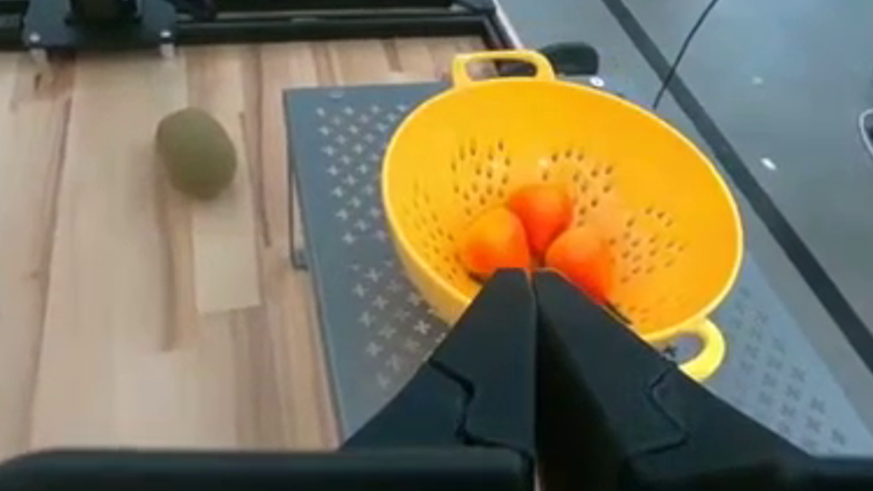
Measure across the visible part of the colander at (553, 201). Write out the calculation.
Real span: about 15.3 cm
Endpoints: (386, 163), (742, 244)
Apparent span = sqrt((742 - 386)^2 + (244 - 163)^2) = 365 px
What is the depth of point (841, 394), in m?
0.35
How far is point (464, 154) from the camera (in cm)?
36.9
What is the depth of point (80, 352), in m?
0.47
